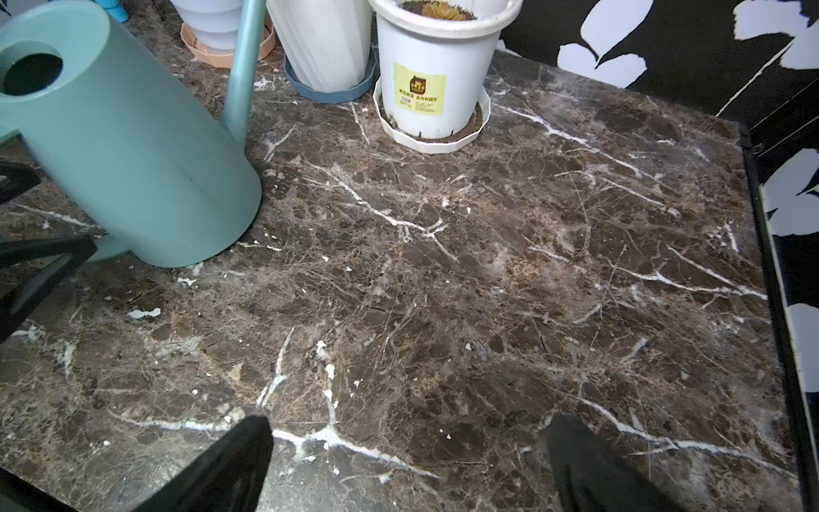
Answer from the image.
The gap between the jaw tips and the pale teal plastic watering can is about 10.7in.
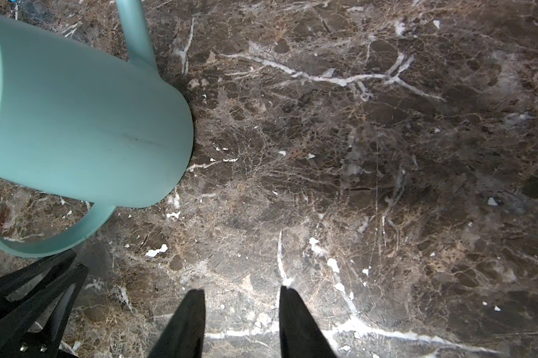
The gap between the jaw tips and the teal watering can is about 6.2in.
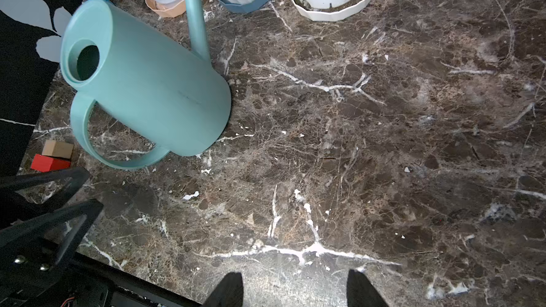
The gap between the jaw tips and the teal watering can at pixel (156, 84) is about 10.0in.
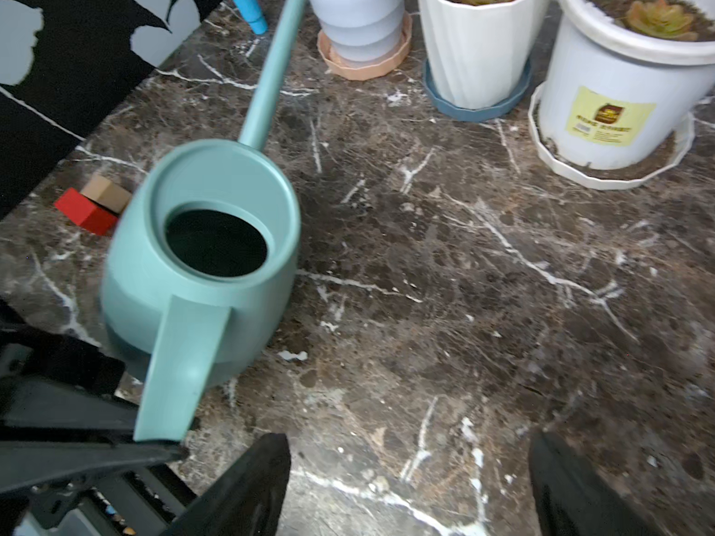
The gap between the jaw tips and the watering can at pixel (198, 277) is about 4.5in.
